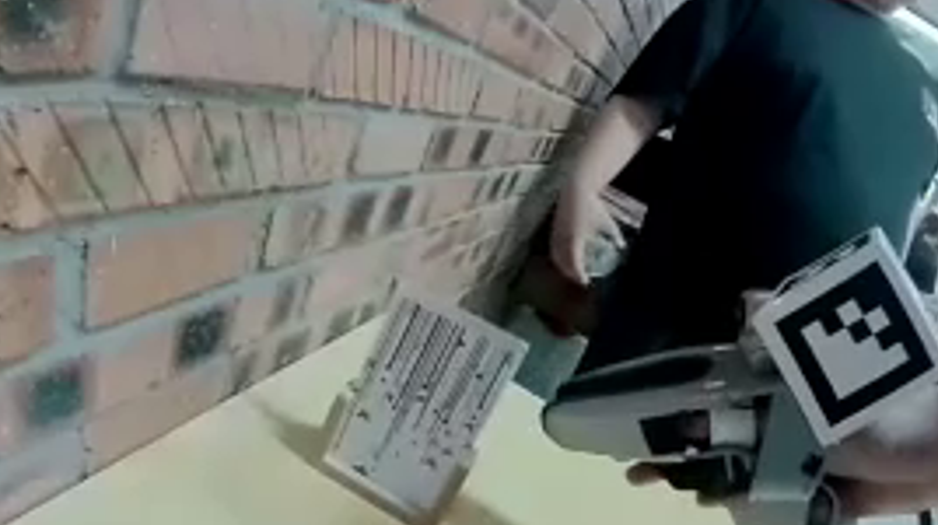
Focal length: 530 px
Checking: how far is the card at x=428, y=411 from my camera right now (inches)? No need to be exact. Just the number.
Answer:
13
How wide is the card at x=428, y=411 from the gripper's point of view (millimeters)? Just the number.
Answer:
92
